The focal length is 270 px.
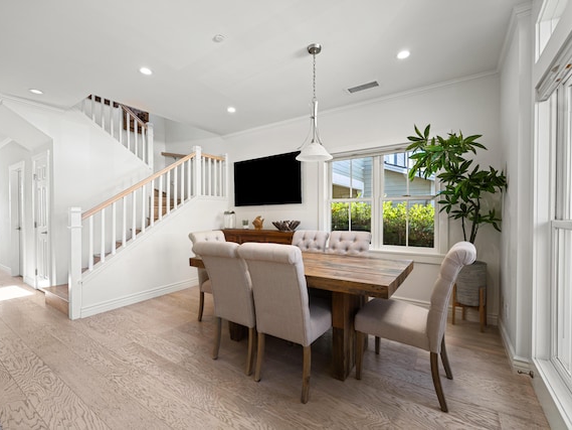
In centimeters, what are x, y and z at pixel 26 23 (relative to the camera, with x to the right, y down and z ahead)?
(-209, -154, 215)

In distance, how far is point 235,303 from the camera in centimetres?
207

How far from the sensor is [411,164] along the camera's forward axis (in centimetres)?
357

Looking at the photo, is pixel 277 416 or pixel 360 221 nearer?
pixel 277 416

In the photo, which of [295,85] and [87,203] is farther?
[87,203]

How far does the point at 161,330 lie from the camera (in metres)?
2.81

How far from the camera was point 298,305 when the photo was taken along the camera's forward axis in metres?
1.75

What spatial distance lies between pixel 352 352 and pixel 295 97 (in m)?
3.11

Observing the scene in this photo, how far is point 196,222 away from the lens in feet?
15.1

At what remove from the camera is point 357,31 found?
231 centimetres

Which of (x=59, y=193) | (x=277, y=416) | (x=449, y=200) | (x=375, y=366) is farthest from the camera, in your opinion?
(x=59, y=193)

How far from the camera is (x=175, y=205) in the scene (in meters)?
4.29

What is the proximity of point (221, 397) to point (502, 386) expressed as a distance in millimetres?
1961

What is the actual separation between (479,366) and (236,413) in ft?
6.27

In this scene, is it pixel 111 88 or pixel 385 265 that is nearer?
pixel 385 265

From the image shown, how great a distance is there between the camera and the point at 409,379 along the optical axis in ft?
6.51

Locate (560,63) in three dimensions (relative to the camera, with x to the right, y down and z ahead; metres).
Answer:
(1.58, -0.87, 1.56)

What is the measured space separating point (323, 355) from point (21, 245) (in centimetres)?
605

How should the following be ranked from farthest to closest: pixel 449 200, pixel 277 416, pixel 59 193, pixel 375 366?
pixel 59 193, pixel 449 200, pixel 375 366, pixel 277 416

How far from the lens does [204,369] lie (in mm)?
2118

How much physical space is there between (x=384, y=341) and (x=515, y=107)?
2.33 meters

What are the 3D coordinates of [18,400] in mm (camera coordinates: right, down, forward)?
(-1787, 1236, 1780)

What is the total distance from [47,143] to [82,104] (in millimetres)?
806
